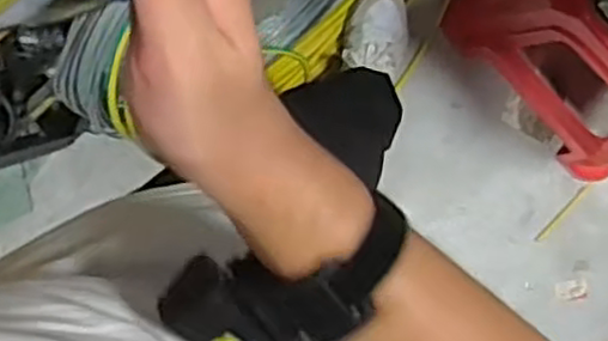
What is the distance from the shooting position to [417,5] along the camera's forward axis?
1.282 metres

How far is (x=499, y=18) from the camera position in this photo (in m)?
1.201

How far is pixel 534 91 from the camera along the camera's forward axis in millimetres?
1196

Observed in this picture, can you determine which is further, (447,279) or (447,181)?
(447,181)

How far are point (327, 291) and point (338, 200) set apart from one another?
37mm

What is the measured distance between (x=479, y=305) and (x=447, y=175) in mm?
983

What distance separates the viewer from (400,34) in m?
1.255

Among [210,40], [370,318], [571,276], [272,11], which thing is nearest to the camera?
[210,40]

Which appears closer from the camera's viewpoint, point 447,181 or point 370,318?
point 370,318

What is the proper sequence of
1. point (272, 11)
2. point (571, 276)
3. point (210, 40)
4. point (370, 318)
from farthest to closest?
point (571, 276), point (272, 11), point (370, 318), point (210, 40)

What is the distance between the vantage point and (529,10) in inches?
45.41

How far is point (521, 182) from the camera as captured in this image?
1.332 meters

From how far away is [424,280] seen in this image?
0.340 m

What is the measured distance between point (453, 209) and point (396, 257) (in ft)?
3.338

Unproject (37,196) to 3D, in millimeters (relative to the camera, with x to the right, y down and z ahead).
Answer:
(-411, 37, 1355)

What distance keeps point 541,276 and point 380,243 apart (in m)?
1.100

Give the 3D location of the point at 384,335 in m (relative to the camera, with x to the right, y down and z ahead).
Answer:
(0.034, 0.068, 0.337)

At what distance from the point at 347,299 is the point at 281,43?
98.1 cm

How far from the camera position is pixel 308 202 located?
32.3cm

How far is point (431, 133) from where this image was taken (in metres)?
1.304

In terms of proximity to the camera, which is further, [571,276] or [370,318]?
[571,276]

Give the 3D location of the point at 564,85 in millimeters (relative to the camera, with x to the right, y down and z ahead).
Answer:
(442, -143, 1318)

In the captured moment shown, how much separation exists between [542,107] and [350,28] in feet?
1.068
